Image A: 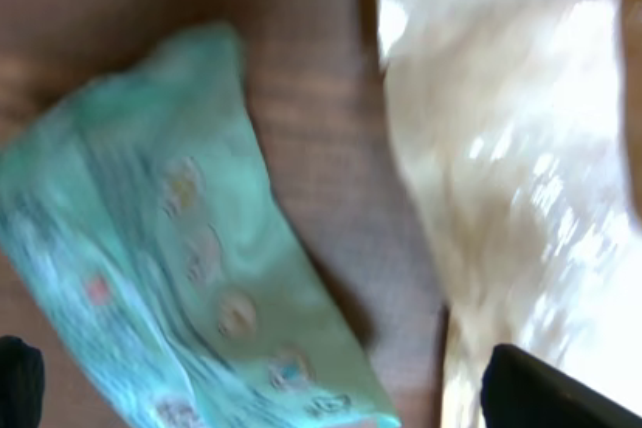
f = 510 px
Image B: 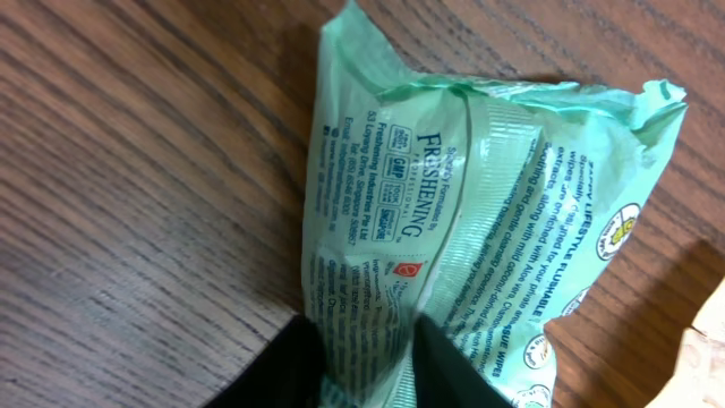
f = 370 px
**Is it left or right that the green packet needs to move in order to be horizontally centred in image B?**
left

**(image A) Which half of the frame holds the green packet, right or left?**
left

